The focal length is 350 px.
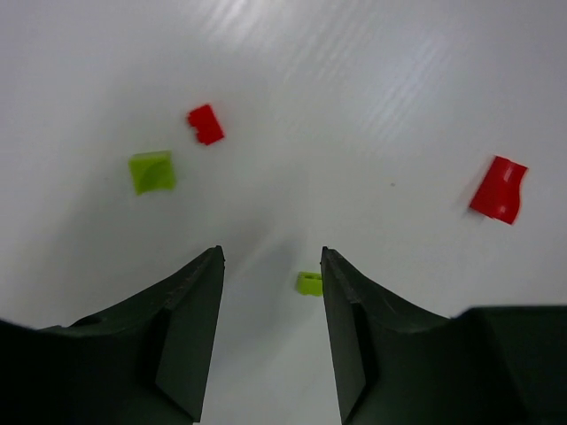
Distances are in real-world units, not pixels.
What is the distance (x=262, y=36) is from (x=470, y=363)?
0.480ft

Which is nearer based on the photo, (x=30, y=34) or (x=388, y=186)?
(x=30, y=34)

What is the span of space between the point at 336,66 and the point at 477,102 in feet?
0.257

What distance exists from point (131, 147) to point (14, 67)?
0.165 feet

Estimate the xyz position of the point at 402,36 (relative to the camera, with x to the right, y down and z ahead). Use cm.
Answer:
(5.3, -8.1, 15.8)

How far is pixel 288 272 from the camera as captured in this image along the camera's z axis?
0.194 metres

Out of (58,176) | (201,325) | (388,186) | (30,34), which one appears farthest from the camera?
(388,186)

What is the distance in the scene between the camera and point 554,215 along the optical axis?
215 mm

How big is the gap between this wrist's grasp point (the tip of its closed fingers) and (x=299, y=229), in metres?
0.040

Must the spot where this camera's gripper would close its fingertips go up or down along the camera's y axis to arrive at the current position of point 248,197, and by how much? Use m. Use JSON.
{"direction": "up", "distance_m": 0.026}

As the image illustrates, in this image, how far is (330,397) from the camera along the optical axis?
23.9 cm

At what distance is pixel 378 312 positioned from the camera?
0.078 meters

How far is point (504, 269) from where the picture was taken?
22.5 centimetres

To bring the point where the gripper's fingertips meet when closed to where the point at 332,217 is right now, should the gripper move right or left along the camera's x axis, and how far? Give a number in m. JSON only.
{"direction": "right", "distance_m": 0.031}

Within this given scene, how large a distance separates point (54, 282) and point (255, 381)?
0.424 feet

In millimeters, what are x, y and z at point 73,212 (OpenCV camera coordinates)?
(-99, 0, 159)

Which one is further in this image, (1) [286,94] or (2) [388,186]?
(2) [388,186]

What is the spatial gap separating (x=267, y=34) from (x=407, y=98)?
74mm

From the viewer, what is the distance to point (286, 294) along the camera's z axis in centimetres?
19.9

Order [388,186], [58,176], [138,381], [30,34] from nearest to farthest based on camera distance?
[138,381] → [30,34] → [58,176] → [388,186]

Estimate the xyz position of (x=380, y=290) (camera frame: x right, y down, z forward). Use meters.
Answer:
(0.026, 0.022, 0.096)

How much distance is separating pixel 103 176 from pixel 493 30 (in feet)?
0.643

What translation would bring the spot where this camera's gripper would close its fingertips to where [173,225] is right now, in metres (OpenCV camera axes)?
(-0.049, -0.012, 0.022)

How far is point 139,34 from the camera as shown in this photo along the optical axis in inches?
5.45

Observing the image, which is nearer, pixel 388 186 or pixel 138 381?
pixel 138 381

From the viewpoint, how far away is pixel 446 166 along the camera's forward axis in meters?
0.188

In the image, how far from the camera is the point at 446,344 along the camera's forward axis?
0.042m
